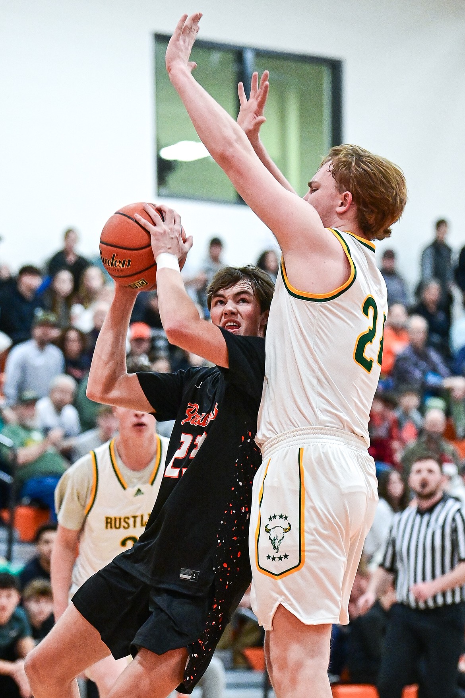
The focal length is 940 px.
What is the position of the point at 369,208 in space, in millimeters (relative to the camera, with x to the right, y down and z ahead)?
(512, -525, 3508)

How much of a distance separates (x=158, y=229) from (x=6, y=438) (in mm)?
6079

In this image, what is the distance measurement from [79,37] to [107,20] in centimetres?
61

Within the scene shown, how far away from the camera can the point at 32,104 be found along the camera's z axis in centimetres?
1437

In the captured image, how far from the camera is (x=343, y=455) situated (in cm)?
325

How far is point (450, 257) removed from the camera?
16938mm

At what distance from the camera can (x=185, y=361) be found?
12078 mm

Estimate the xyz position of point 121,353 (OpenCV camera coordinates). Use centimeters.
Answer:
(-47, 2, 396)

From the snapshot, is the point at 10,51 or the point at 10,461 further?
the point at 10,51

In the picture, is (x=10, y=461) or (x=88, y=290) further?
(x=88, y=290)

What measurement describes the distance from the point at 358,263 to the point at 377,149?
14679 millimetres

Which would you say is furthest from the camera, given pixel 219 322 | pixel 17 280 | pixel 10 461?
pixel 17 280

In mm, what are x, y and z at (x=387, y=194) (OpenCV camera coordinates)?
(573, -571, 3465)

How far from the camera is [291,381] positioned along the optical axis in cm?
329

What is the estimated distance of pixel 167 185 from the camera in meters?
15.7

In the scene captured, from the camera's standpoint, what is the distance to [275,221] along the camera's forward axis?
3285mm

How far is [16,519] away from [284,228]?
684 centimetres

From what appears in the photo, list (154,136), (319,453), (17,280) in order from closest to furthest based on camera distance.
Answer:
(319,453) < (17,280) < (154,136)

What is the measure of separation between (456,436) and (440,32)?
28.4 feet

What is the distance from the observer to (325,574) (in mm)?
3143

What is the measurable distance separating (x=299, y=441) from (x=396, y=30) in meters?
16.2

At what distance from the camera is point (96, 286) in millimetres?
12625

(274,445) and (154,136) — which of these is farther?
(154,136)
